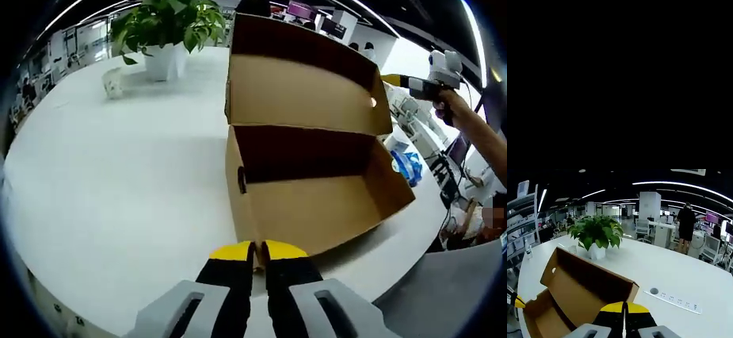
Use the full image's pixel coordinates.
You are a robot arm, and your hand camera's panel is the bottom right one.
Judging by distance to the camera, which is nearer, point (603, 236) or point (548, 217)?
point (603, 236)

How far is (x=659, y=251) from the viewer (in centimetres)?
80.2

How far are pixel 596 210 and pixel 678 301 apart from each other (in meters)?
6.542

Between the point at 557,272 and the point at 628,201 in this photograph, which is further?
the point at 628,201

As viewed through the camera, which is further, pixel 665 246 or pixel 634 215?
pixel 634 215

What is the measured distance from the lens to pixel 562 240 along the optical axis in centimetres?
114.8

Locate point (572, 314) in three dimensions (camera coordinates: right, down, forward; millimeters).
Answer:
(-116, 143, 170)

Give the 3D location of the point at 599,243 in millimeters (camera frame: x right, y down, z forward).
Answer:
(-120, -60, 530)

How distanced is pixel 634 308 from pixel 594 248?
0.558 meters

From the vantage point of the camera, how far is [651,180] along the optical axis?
281.4 cm

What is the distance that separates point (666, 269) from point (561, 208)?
7.029m

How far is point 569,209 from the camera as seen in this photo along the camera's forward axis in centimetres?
541.8

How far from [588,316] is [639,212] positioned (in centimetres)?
579.7

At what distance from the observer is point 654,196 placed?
4.385 metres

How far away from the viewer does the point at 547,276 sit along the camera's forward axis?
25.9 centimetres

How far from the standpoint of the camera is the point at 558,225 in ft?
15.504

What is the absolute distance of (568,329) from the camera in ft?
0.632
